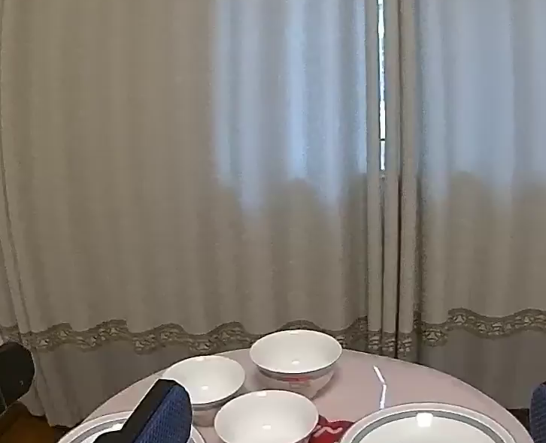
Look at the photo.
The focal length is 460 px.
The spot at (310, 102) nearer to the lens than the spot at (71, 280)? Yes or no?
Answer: yes
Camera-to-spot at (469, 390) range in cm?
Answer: 54.5 centimetres
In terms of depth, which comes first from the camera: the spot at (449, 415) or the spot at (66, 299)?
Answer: the spot at (449, 415)
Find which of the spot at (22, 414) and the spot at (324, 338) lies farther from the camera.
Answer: the spot at (22, 414)
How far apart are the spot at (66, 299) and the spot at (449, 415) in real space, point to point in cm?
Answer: 126.2 centimetres
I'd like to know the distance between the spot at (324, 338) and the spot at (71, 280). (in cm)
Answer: 104.2 centimetres
